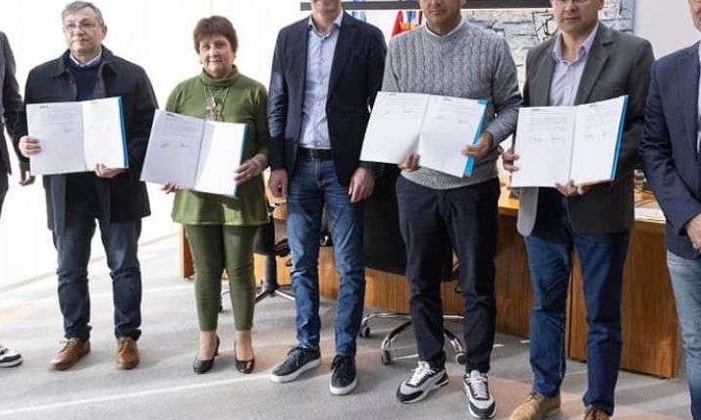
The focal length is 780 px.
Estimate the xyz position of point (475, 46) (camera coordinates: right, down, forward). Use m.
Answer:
(0.42, -0.55, 2.59)

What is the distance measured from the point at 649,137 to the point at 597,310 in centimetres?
60

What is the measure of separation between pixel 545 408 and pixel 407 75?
1267 millimetres

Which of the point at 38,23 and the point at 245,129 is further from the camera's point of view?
the point at 38,23

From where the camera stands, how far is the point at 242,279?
3.14m

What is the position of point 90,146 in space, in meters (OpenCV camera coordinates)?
(-1.00, -0.24, 2.98)

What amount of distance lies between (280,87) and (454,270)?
1.05m

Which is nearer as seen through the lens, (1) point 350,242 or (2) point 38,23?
(1) point 350,242

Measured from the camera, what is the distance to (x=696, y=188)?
80.2 inches

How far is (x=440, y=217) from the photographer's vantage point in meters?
2.73

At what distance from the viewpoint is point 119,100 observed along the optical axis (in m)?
2.91

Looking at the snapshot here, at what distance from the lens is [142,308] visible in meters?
4.11

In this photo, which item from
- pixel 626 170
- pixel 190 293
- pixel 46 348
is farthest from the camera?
pixel 190 293

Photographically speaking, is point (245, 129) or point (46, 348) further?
point (46, 348)

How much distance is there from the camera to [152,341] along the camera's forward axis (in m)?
3.61

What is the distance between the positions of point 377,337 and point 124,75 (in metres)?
1.64

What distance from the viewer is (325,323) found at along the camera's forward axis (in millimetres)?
3890

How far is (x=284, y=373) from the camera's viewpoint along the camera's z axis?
3.11m

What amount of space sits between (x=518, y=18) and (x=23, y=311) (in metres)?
4.56

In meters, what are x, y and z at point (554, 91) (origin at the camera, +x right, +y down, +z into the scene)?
(0.64, -0.37, 2.43)

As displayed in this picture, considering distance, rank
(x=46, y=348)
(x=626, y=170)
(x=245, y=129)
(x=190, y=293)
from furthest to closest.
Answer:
(x=190, y=293)
(x=46, y=348)
(x=245, y=129)
(x=626, y=170)

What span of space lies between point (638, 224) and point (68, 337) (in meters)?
2.42

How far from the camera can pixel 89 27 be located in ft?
9.74
